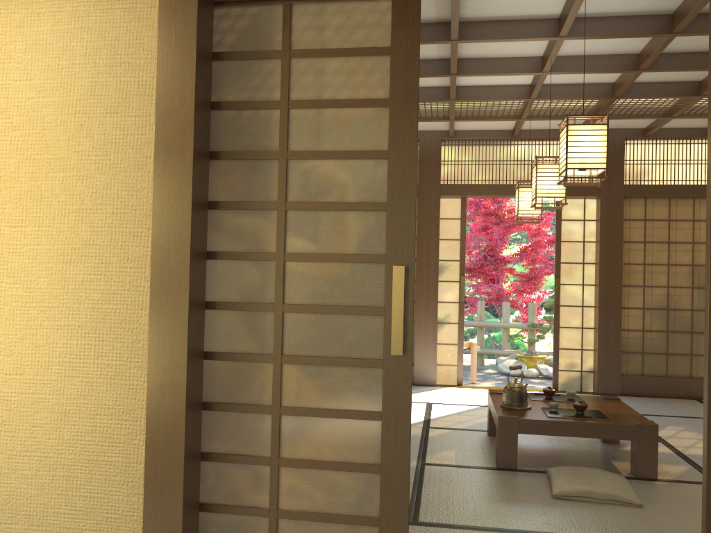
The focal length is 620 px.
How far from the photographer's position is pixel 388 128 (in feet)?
7.00

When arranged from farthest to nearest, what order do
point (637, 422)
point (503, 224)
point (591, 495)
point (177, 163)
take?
1. point (503, 224)
2. point (637, 422)
3. point (591, 495)
4. point (177, 163)

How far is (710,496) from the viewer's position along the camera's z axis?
1.95 metres

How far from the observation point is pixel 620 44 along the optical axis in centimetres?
459

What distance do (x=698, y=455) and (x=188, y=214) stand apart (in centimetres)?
423

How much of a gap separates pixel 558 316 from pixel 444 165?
2.21m

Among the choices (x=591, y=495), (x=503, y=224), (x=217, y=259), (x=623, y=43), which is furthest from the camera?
(x=503, y=224)

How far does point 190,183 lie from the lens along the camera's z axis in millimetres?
2045

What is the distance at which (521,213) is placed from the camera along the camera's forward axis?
222 inches

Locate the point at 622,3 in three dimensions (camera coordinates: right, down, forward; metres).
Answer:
(1.70, -1.68, 3.92)

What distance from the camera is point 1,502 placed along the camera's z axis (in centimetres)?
218

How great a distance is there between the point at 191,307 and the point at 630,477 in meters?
3.23

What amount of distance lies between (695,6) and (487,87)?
214 cm

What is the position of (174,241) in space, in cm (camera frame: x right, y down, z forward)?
(-60, -8, 205)

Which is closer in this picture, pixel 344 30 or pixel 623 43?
pixel 344 30

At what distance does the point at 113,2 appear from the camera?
7.06 ft

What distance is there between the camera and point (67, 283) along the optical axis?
2.16 meters

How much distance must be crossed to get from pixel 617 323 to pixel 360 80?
570 cm

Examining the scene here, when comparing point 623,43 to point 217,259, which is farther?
point 623,43

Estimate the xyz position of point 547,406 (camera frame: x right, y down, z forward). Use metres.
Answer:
(1.39, 1.02, 4.47)

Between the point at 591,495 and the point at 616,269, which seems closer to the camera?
the point at 591,495

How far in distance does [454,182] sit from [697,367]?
11.1ft

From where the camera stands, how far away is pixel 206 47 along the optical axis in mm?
2133
